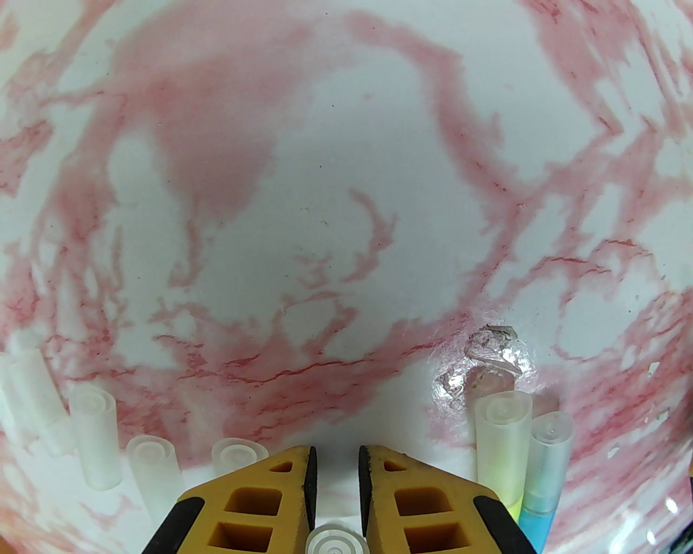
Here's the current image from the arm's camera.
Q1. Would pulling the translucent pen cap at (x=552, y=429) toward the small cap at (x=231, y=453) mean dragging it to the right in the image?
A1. no

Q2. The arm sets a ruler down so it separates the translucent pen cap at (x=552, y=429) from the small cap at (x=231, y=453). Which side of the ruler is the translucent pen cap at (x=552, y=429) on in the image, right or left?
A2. right

